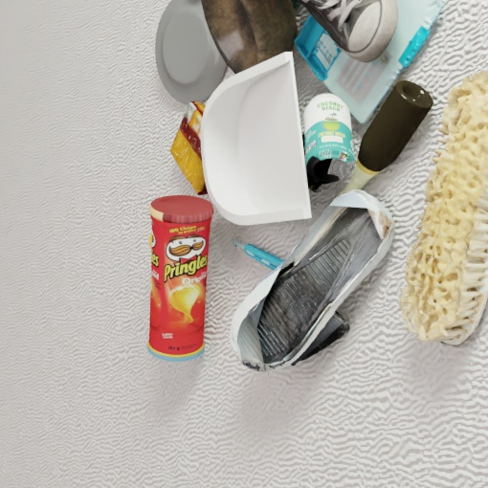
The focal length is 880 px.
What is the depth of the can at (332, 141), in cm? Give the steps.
Edge pixels: (321, 93), (333, 182)
Physical size across the line of sight ~ 10.4 cm
Size in the image = sqrt((333 - 321)**2 + (182 - 93)**2) = 90 px
Depth = focal length * physical size / size in the image = 880 * 10.4 / 90 = 101.7 cm
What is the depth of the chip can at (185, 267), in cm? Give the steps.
Edge pixels: (181, 195), (179, 359)
Physical size across the line of sight ~ 22.6 cm
Size in the image = sqrt((181 - 179)**2 + (359 - 195)**2) = 164 px
Depth = focal length * physical size / size in the image = 880 * 22.6 / 164 = 121.3 cm
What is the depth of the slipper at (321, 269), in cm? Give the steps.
Edge pixels: (387, 208), (245, 366)
Physical size across the line of sight ~ 24.7 cm
Size in the image = sqrt((387 - 245)**2 + (366 - 208)**2) = 212 px
Depth = focal length * physical size / size in the image = 880 * 24.7 / 212 = 102.5 cm
